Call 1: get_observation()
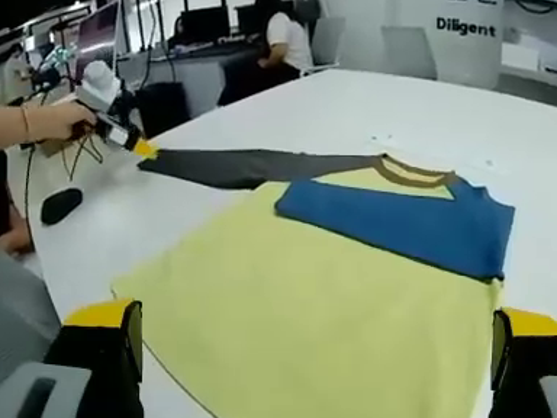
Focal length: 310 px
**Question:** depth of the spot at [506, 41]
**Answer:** roughly 1.421 m

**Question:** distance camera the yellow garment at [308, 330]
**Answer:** roughly 0.257 m

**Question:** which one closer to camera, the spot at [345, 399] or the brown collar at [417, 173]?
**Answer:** the spot at [345, 399]

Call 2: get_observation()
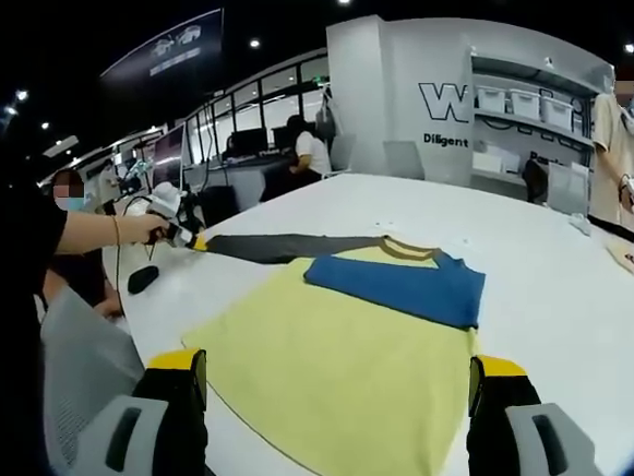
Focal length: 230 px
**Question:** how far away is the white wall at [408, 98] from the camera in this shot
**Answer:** roughly 2.139 m

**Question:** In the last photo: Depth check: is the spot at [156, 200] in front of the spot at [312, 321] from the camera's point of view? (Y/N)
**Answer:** N

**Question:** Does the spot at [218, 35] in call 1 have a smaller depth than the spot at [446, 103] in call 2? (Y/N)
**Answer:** N

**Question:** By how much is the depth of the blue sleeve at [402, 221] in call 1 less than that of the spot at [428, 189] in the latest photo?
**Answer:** 0.515 m

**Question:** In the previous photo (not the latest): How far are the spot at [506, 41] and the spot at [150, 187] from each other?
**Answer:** roughly 2.275 m

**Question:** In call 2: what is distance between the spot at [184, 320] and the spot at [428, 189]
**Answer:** roughly 0.937 m

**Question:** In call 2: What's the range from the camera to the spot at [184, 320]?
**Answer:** roughly 0.324 m

